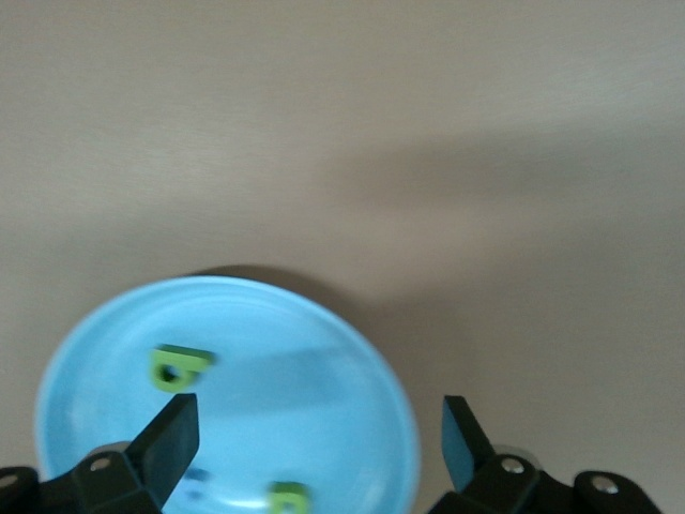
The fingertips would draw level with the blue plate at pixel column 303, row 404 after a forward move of 6.6 cm.
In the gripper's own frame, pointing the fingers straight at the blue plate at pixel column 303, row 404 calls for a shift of 1.4 cm to the left and 2.4 cm down.
